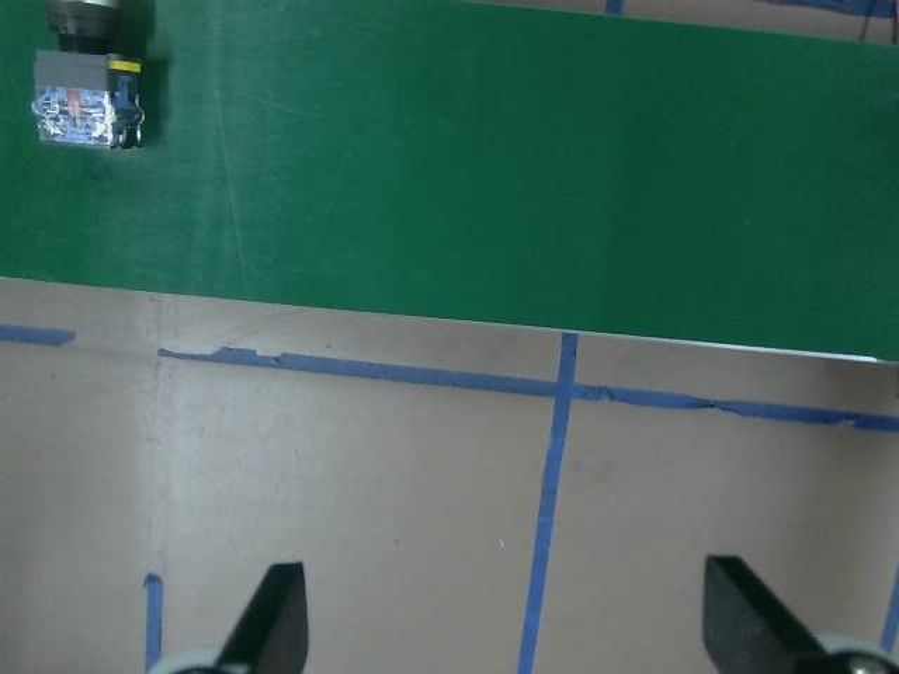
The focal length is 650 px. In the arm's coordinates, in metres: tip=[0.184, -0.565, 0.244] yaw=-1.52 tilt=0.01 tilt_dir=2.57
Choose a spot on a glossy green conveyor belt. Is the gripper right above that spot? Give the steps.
Glossy green conveyor belt: pixel (451, 160)
Going straight down, the gripper lands at: (476, 390)
Error right in the image: about -0.013 m
Error up in the image: about 0.127 m
Image right, in the arm's axes = (cos(yaw), sin(yaw)) = (cos(-1.52), sin(-1.52)) = (0.051, -0.999)
Image up, in the arm's axes = (-sin(yaw), cos(yaw)) = (0.999, 0.051)
Move = error right * image right + error up * image up = -0.013 * (0.051, -0.999) + 0.127 * (0.999, 0.051) = (0.126, 0.019) m
New position = tip + move = (0.184, -0.565) + (0.126, 0.019) = (0.310, -0.546) m
Length of the move = sqrt(0.126^2 + 0.019^2) = 0.127 m
Lined up (within 0.02 m)? 0.127 >= 0.02, so no
